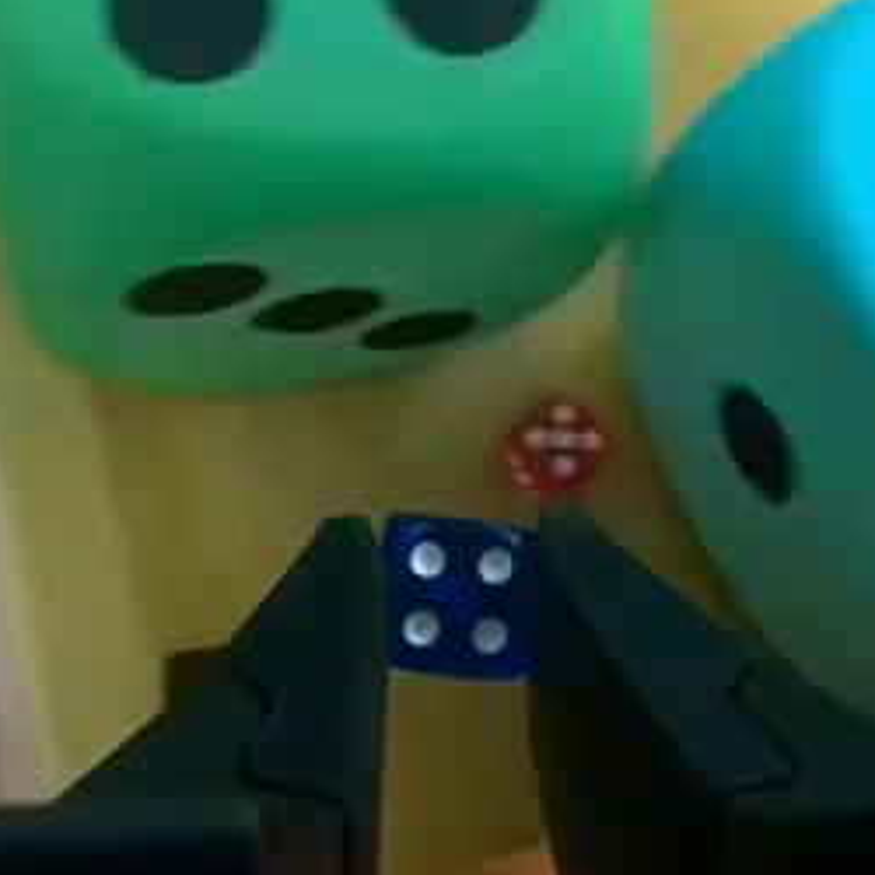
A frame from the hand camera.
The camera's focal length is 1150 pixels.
[request] the depth at the tiny red die seen at (554,442)?
(a) 34 centimeters
(b) 11 centimeters
(c) 19 centimeters
[reply] c
[request] At what distance from the camera does the small blue die seen at (460,561) appear?
(a) 10 centimeters
(b) 16 centimeters
(c) 26 centimeters
[reply] a
